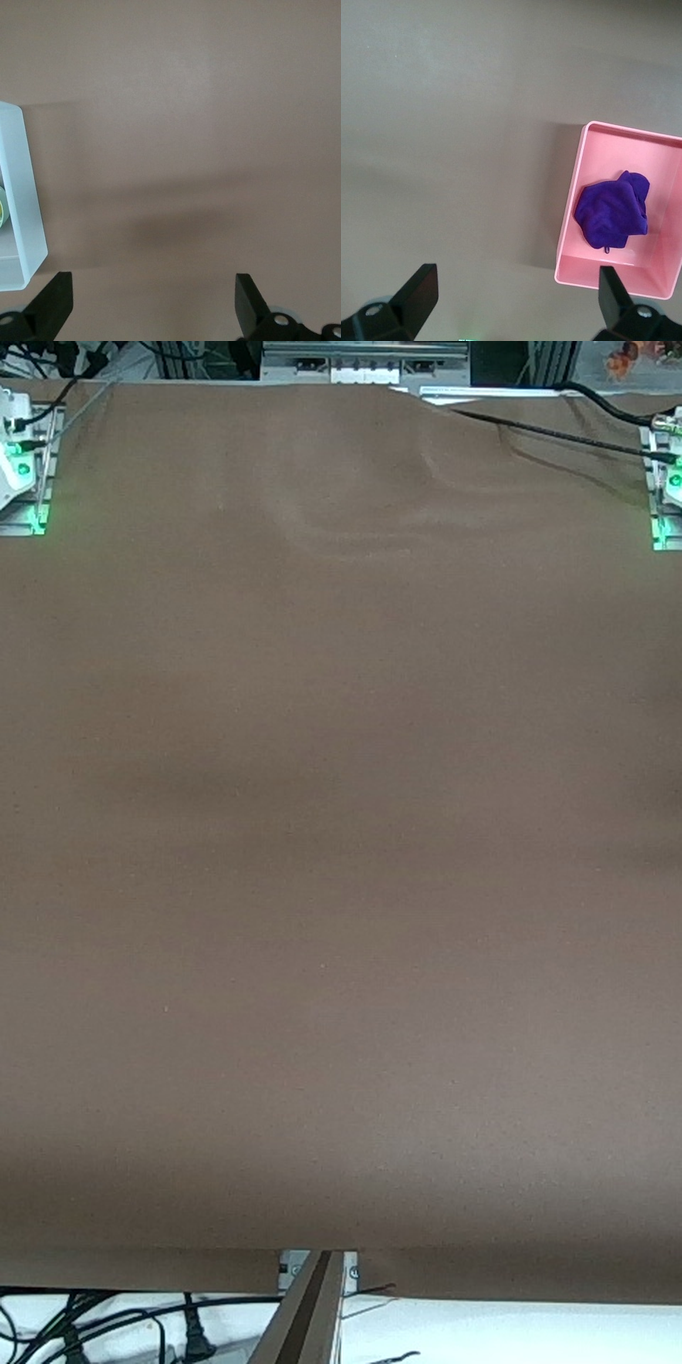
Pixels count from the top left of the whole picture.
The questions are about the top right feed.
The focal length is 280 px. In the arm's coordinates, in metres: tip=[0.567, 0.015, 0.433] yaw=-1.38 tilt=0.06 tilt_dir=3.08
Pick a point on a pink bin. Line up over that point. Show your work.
Pink bin: pixel (570, 207)
Going straight down, the gripper lands at: (535, 163)
Error right in the picture ≈ 0.065 m
Error up in the picture ≈ -0.070 m
Picture right, in the arm's axes = (cos(yaw), sin(yaw)) = (cos(-1.38), sin(-1.38)) = (0.190, -0.982)
Picture up, in the arm's axes = (-sin(yaw), cos(yaw)) = (0.982, 0.190)
Move = error right × picture right + error up × picture up = 0.065 × (0.190, -0.982) + (-0.070) × (0.982, 0.190) = (-0.056, -0.077) m
Goal = tip + move = (0.567, 0.015) + (-0.056, -0.077) = (0.511, -0.062) m
Distance to move = √((-0.056)² + (-0.077)²) = 0.095 m
Lined up to begin with (within 0.02 m)? 0.095 ≥ 0.02, so no
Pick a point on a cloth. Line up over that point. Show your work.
Cloth: pixel (612, 210)
Going straight down, the gripper lands at: (535, 163)
Error right in the picture ≈ 0.160 m
Error up in the picture ≈ -0.095 m
Picture right, in the arm's axes = (cos(yaw), sin(yaw)) = (cos(-1.38), sin(-1.38)) = (0.190, -0.982)
Picture up, in the arm's axes = (-sin(yaw), cos(yaw)) = (0.982, 0.190)
Move = error right × picture right + error up × picture up = 0.160 × (0.190, -0.982) + (-0.095) × (0.982, 0.190) = (-0.063, -0.175) m
Goal = tip + move = (0.567, 0.015) + (-0.063, -0.175) = (0.504, -0.160) m
Distance to move = √((-0.063)² + (-0.175)²) = 0.186 m
Lined up to begin with (within 0.02 m)? 0.186 ≥ 0.02, so no
